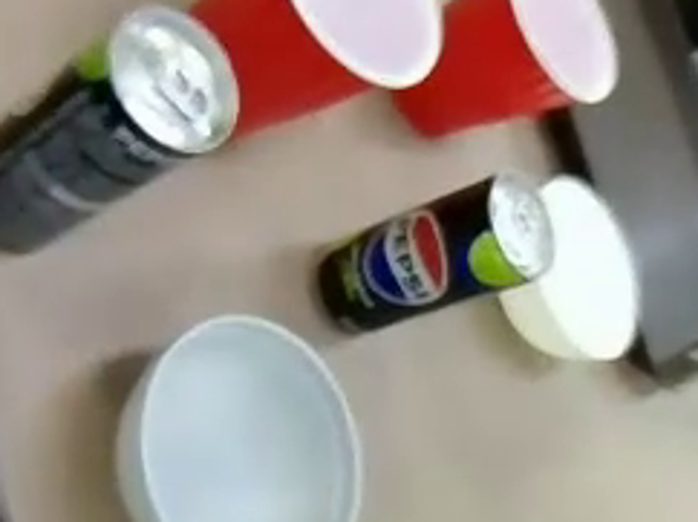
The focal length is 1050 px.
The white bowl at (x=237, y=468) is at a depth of 461 mm.
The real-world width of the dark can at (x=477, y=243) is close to 47 mm.
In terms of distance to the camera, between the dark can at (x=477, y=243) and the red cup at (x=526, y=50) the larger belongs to the red cup.
